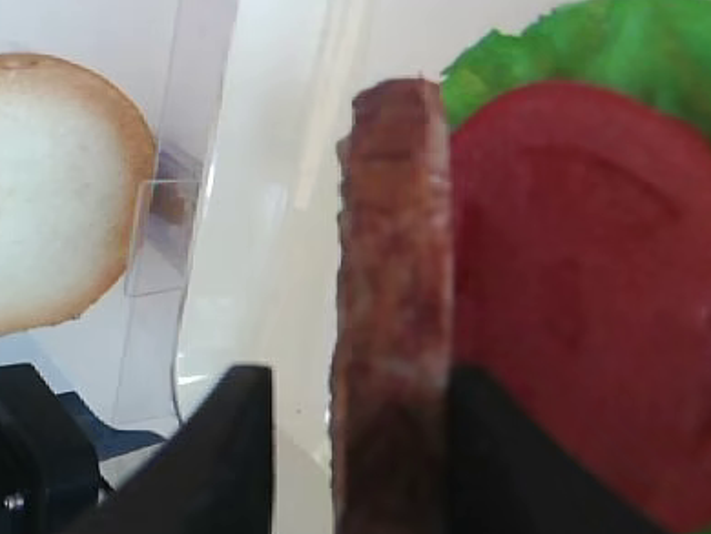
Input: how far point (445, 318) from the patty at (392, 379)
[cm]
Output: They're about 1.0 centimeters apart.
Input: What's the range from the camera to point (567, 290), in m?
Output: Around 0.160 meters.
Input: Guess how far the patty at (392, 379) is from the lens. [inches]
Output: I'd say 4.2 inches.
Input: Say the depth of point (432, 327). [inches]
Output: It's about 4.2 inches away.
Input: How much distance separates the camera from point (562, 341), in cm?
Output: Looks like 16.2 centimeters.
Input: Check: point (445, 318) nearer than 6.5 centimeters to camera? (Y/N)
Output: N
